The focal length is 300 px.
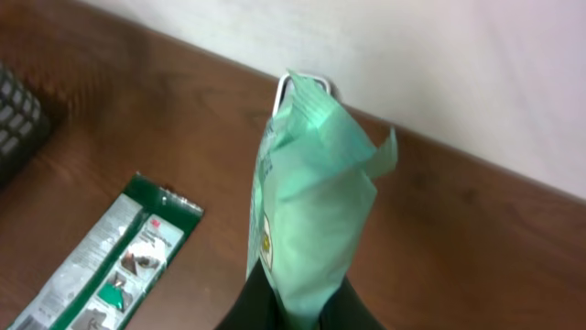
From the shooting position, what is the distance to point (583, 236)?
1.663 feet

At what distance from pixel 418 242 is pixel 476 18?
33.2cm

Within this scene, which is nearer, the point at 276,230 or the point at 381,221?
the point at 276,230

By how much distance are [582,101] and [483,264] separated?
0.271 metres

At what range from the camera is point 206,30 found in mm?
577

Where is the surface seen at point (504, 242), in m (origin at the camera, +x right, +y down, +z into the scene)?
(0.360, 0.133, 0.496)

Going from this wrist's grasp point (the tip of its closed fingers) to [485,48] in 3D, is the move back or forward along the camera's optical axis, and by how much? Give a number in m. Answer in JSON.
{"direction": "forward", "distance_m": 0.281}

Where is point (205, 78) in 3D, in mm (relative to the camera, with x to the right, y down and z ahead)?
(-170, -171, 597)

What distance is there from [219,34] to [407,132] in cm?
41.0

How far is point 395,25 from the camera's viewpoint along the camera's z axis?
0.402m

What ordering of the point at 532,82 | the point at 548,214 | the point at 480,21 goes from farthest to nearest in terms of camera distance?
the point at 548,214 > the point at 532,82 > the point at 480,21

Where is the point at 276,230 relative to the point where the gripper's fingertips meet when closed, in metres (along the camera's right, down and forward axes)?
(-0.003, -0.020, -0.028)

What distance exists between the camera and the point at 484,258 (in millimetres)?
483

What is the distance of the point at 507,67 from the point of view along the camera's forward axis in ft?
1.259

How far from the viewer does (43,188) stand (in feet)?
1.607

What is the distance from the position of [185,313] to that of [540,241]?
0.588 metres

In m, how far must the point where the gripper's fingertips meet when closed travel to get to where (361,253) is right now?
0.412

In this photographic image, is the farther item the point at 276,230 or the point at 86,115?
the point at 86,115

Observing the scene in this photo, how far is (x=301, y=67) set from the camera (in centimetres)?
55.0

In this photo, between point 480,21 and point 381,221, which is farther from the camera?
point 381,221

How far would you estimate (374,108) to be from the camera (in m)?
0.561

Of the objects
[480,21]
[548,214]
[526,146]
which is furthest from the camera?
[548,214]

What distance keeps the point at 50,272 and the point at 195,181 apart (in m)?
0.247

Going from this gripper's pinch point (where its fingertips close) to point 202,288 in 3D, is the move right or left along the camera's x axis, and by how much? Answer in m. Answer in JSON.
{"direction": "left", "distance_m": 0.131}

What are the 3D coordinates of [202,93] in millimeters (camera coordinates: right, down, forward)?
(-171, -136, 581)

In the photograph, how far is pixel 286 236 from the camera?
6.5cm

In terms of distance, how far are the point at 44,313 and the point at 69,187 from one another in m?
0.191
